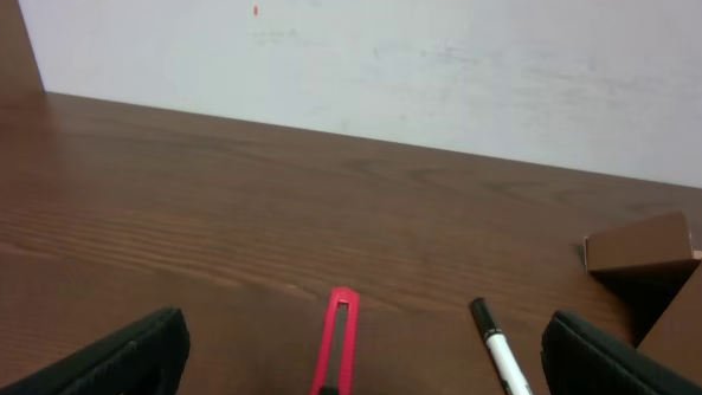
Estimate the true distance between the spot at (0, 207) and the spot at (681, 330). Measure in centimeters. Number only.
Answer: 60.2
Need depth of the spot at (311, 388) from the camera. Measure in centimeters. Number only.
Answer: 25.4
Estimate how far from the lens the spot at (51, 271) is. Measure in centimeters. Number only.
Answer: 32.3
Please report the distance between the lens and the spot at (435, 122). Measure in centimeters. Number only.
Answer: 60.2
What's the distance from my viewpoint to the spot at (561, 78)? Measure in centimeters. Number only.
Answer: 54.6
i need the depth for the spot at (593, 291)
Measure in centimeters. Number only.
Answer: 36.5
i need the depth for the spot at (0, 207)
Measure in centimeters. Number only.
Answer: 38.8
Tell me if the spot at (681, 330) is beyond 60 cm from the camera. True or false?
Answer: false
